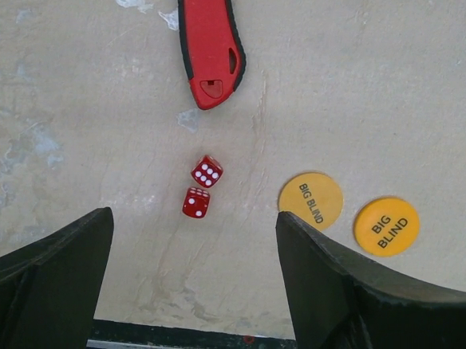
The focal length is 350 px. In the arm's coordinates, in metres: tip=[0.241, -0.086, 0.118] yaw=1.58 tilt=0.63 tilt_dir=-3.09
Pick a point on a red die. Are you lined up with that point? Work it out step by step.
Red die: at (207, 173)
Going straight down, the gripper lands at: (203, 166)
Error right in the image ~ 0.003 m
Error up in the image ~ -0.004 m
Image right, in the arm's axes = (cos(yaw), sin(yaw)) = (cos(1.58), sin(1.58)) = (-0.009, 1.000)
Image up, in the arm's axes = (-sin(yaw), cos(yaw)) = (-1.000, -0.009)
Move = error right * image right + error up * image up = 0.003 * (-0.009, 1.000) + (-0.004) * (-1.000, -0.009) = (0.004, 0.003) m
Target = tip + move = (0.241, -0.086) + (0.004, 0.003) = (0.245, -0.083) m
Distance to move = sqrt(0.004**2 + 0.003**2) = 0.005 m
Lined up (within 0.02 m)? 0.005 < 0.02, so yes
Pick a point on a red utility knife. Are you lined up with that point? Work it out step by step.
Red utility knife: at (215, 61)
Going straight down, the gripper lands at: (203, 166)
Error right in the image ~ 0.007 m
Error up in the image ~ 0.071 m
Image right, in the arm's axes = (cos(yaw), sin(yaw)) = (cos(1.58), sin(1.58)) = (-0.009, 1.000)
Image up, in the arm's axes = (-sin(yaw), cos(yaw)) = (-1.000, -0.009)
Move = error right * image right + error up * image up = 0.007 * (-0.009, 1.000) + 0.071 * (-1.000, -0.009) = (-0.071, 0.006) m
Target = tip + move = (0.241, -0.086) + (-0.071, 0.006) = (0.170, -0.080) m
Distance to move = sqrt((-0.071)**2 + 0.006**2) = 0.071 m
Lined up (within 0.02 m)? 0.071 >= 0.02, so no
